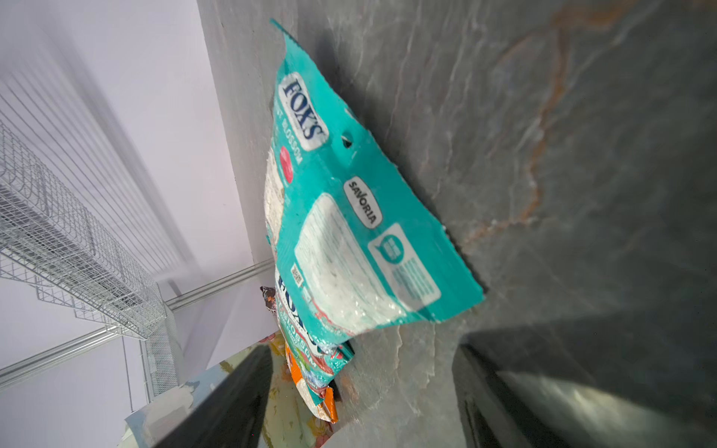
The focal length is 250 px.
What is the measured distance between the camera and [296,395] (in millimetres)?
456

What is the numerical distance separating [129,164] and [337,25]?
0.590m

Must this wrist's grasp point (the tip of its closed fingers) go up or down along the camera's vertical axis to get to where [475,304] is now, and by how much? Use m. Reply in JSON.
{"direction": "up", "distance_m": 0.024}

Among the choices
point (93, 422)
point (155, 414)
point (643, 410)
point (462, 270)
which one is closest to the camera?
point (643, 410)

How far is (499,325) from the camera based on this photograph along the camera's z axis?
7.9 cm

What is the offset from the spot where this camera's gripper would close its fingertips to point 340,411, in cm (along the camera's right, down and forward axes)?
(-2.7, 19.1, 23.9)

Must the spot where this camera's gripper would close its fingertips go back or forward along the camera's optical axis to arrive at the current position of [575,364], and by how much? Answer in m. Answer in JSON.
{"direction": "back", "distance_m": 0.033}

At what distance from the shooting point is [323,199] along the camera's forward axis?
0.361 feet

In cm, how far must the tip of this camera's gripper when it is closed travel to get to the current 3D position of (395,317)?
2.0

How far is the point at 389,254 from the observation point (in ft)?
0.315

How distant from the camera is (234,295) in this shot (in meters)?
0.969

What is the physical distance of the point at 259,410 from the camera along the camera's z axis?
0.087 m

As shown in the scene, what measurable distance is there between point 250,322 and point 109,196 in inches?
22.96

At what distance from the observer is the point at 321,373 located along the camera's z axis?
9.53 inches

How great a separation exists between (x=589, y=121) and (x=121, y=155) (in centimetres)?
65.7

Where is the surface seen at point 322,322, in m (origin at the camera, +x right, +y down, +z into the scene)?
(-0.022, 0.057, 0.147)

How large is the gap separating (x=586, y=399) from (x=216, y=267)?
1.027 meters

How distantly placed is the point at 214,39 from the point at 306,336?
0.348 meters

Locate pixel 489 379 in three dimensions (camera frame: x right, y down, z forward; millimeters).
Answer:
(38, 45, 75)

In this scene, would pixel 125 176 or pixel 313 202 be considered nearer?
pixel 313 202

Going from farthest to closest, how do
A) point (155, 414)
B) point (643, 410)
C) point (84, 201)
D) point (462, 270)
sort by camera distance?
point (84, 201)
point (155, 414)
point (462, 270)
point (643, 410)

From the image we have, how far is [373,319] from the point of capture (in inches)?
4.30

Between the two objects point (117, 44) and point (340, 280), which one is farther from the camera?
point (117, 44)

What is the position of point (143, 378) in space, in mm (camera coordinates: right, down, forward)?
(-679, 469, 784)

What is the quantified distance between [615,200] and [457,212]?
0.120ft

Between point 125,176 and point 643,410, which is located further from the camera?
point 125,176

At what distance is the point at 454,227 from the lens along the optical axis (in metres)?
0.082
